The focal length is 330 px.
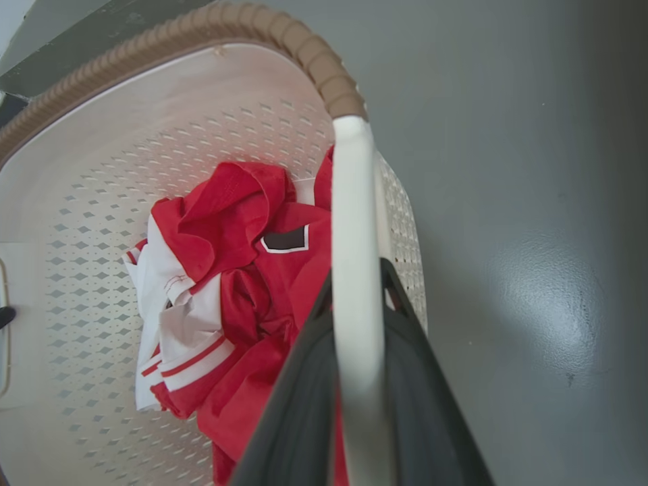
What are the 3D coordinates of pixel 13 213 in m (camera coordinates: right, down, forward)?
(-0.199, -0.019, 0.220)

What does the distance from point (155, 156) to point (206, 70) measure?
0.092 meters

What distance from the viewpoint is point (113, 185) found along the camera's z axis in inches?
9.43

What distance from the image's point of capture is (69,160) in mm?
209

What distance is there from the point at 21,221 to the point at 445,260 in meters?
0.287

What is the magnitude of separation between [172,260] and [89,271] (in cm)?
6.8

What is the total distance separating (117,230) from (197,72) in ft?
0.552

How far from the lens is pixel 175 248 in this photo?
25.8 cm

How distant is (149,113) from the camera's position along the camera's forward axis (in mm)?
186

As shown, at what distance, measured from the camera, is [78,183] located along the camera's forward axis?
0.227m

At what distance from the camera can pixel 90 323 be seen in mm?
272

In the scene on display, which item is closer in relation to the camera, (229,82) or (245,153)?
(229,82)

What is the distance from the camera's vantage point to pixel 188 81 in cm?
16.3

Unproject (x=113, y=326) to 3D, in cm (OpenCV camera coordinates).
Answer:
(-17.1, 6.8, 28.0)

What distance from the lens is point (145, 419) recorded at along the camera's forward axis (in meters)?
0.261

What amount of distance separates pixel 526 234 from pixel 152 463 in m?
0.310

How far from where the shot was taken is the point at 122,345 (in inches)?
10.96

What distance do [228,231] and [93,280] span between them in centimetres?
11.7

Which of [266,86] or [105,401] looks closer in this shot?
[266,86]

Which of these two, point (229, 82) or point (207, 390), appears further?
point (207, 390)

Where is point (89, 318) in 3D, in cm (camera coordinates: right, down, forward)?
(-18.5, 6.0, 27.2)
